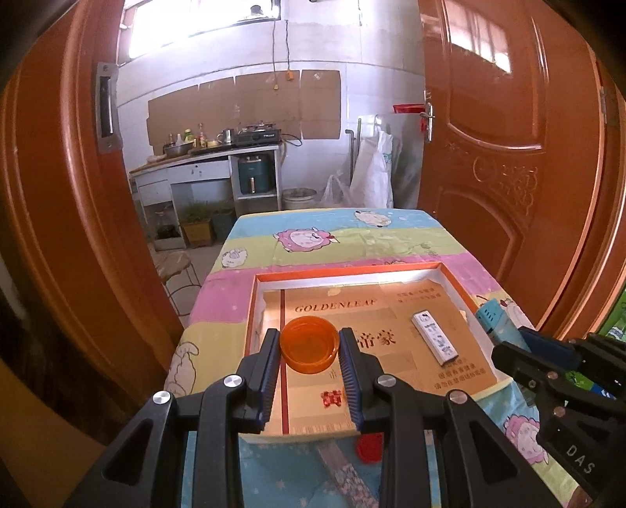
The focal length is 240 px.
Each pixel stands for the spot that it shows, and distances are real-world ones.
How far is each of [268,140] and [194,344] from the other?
4.926 feet

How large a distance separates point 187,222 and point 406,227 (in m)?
1.746

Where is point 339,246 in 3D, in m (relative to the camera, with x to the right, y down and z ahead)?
(0.057, -0.053, 0.470)

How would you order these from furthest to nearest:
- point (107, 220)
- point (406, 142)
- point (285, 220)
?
point (406, 142)
point (285, 220)
point (107, 220)

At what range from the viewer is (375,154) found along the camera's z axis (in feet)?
4.177

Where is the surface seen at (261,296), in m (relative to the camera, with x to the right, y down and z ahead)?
(-0.072, 0.033, 0.343)

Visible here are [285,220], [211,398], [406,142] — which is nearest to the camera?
[211,398]

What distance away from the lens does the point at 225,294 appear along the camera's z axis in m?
0.353

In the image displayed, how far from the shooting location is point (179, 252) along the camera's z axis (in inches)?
48.46

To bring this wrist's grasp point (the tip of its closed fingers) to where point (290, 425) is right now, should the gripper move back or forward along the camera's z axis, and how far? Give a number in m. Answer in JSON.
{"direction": "forward", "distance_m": 0.065}

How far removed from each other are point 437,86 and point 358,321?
1033mm

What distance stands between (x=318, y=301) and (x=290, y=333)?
0.218 metres

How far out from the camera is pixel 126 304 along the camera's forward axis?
0.616 ft

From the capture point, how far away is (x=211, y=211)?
1.837 metres

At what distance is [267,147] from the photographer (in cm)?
141.0

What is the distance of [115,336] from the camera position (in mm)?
168

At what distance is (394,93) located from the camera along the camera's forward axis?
1616 mm

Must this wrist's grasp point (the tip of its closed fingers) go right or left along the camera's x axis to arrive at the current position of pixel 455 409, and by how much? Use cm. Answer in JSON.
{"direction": "right", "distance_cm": 4.7}

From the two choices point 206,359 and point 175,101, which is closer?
point 206,359

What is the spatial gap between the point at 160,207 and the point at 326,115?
160.5 cm

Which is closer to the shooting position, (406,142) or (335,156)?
(406,142)

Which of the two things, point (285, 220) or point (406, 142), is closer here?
point (285, 220)

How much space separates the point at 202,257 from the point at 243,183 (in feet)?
2.087

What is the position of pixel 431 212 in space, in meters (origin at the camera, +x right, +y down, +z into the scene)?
(0.552, -0.279, 0.979)

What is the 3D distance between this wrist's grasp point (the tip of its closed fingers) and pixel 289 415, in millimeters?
129

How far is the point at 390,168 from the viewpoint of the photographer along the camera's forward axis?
141.9 centimetres

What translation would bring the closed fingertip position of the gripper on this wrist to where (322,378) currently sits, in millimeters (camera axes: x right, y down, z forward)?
(13, 77, 107)
